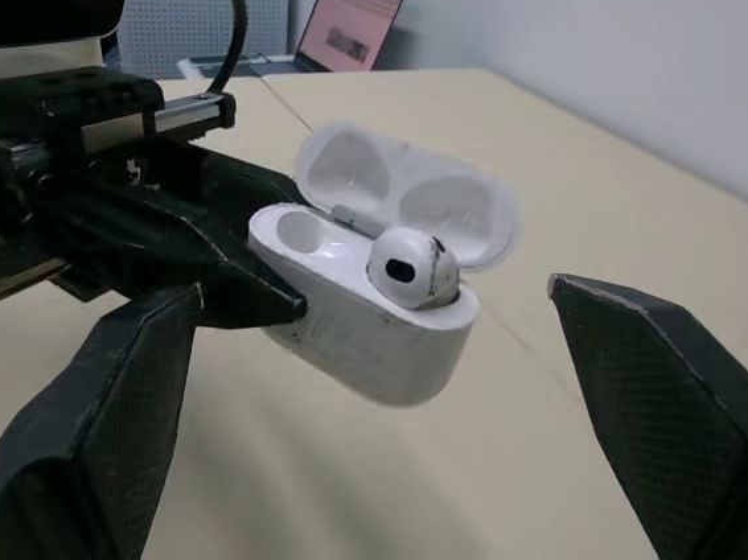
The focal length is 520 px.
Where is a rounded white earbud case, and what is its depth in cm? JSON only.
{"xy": [368, 184], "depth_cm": 11.6}
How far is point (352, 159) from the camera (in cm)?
11.8
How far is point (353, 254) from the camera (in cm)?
10.5
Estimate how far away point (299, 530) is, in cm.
21.1
